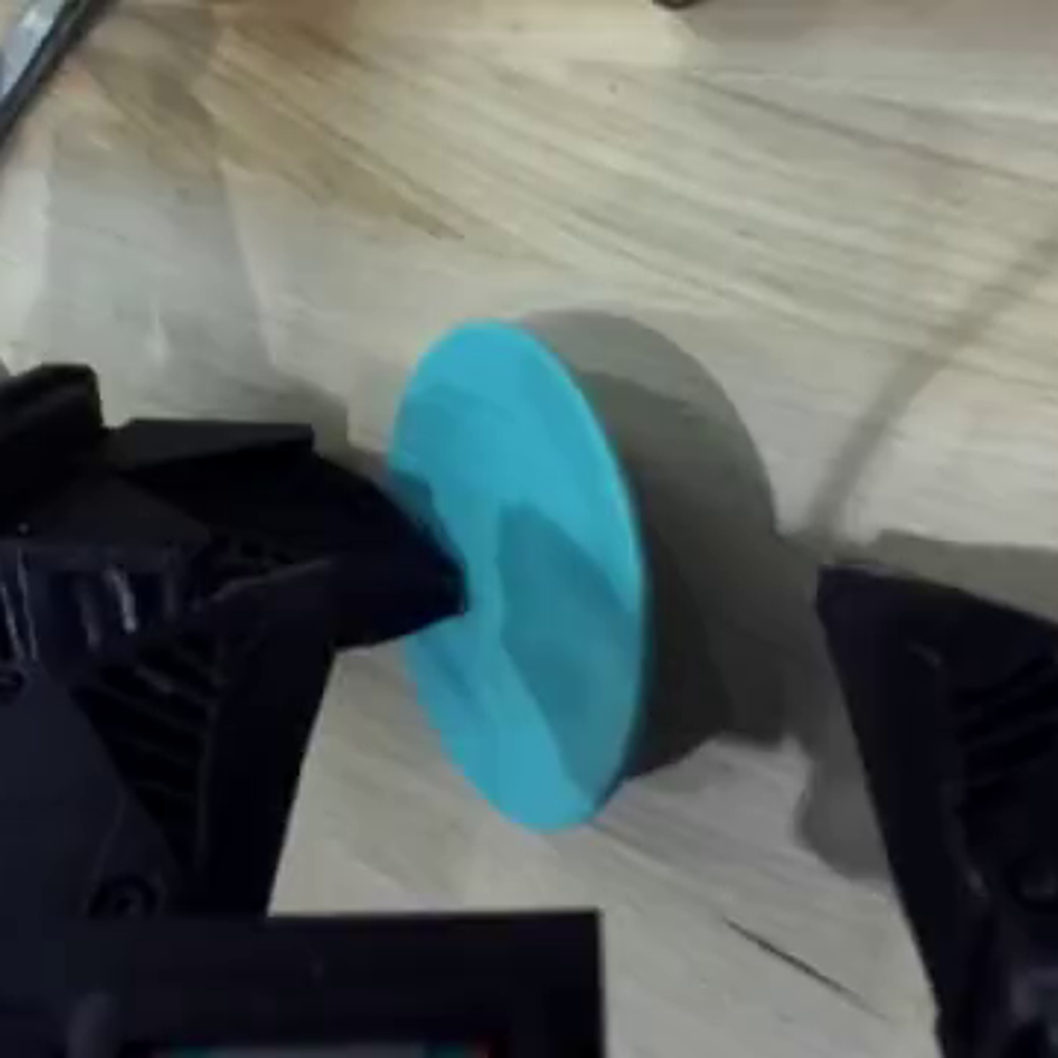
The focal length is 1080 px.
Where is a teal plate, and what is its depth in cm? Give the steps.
Position in the image: (509, 483)
Edge pixels: (499, 325), (546, 828)
Span in the image = √((546 - 499)² + (828 - 325)²) = 505 px
Actual span ≈ 11.4 cm
Distance from the camera = focal length × actual span / span in the image = 1080 × 11.4 / 505 = 24.4 cm
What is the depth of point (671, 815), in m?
0.257
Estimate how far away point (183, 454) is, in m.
0.273
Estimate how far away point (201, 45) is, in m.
0.315
